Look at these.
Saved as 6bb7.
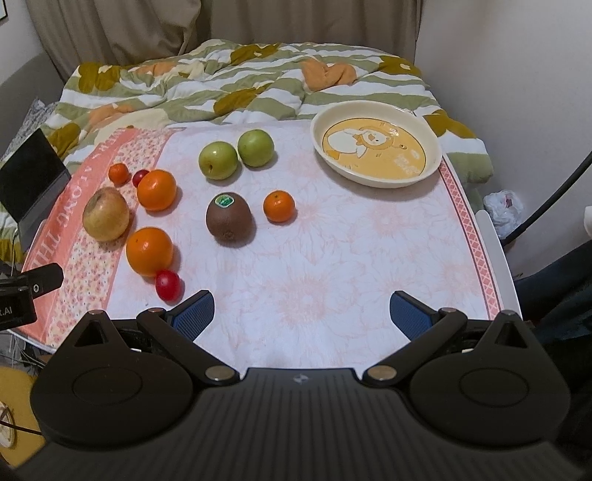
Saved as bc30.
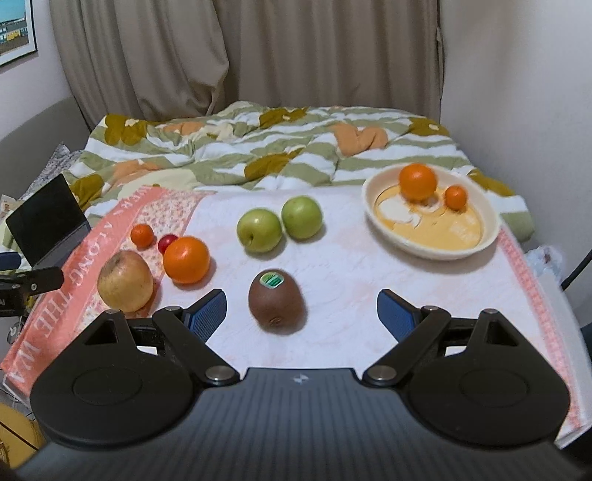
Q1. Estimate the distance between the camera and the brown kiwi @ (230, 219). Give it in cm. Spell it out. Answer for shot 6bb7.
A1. Thirty centimetres.

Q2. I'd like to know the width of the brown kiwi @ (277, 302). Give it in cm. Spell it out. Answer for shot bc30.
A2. Five centimetres.

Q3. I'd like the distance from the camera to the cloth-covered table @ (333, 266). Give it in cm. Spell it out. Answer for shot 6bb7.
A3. Thirty centimetres.

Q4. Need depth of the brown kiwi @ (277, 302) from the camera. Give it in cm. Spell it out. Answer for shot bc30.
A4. Twenty-four centimetres.

